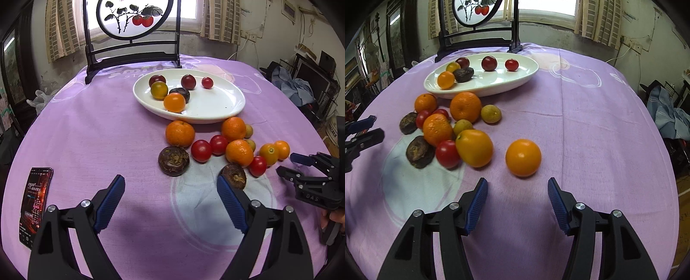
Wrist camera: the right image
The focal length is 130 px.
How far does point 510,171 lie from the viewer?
0.127m

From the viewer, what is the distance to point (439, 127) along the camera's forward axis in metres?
0.130

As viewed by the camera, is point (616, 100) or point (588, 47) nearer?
point (616, 100)

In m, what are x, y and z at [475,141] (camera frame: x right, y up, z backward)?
(-0.040, 0.005, -0.117)

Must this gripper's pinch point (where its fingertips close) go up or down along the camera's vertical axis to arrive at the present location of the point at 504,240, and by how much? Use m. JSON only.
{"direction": "down", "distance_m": 0.045}

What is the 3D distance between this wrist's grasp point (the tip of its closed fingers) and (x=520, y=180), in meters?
0.004

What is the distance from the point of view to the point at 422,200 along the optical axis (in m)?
0.109

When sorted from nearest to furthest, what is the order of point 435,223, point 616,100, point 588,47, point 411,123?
point 435,223
point 411,123
point 616,100
point 588,47

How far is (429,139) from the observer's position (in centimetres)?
12.7

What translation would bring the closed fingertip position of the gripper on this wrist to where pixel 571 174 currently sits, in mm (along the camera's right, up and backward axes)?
(57, 6, -6)

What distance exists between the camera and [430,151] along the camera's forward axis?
0.136 meters

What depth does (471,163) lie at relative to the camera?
0.398 ft

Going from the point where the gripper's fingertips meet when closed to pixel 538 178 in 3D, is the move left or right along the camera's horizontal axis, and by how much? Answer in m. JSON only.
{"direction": "right", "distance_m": 0.020}

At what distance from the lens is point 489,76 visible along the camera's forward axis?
0.857 feet

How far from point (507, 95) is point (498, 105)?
34 millimetres

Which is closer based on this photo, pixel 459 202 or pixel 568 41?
pixel 459 202

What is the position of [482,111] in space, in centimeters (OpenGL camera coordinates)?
(-4.7, 4.6, -16.7)

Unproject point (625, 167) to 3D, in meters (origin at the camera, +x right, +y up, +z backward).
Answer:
(0.147, -0.029, -0.136)

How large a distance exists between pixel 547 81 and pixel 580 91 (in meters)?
0.074

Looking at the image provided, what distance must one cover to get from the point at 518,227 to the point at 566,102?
20.4 centimetres

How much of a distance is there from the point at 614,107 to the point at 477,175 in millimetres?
281

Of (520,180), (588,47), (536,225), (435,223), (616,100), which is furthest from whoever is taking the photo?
(588,47)

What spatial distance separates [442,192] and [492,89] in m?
0.152

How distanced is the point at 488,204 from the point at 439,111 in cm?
14.1

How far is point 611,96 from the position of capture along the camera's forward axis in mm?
239

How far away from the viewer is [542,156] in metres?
0.150

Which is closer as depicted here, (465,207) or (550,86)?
(465,207)
